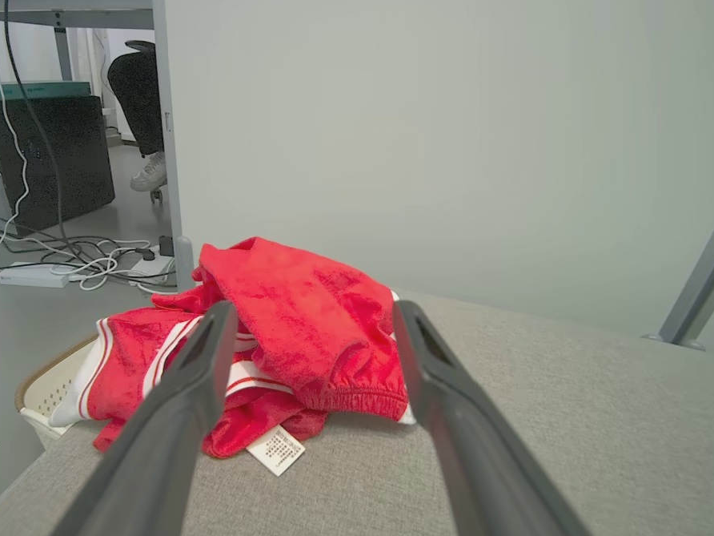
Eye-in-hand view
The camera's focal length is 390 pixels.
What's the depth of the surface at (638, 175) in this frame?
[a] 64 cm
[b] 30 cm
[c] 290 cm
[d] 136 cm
a
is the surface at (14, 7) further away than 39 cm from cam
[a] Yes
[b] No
a
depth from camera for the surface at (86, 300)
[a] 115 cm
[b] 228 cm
a
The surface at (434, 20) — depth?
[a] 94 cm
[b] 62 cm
b
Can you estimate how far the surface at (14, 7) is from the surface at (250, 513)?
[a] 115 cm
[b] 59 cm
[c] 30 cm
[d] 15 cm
a
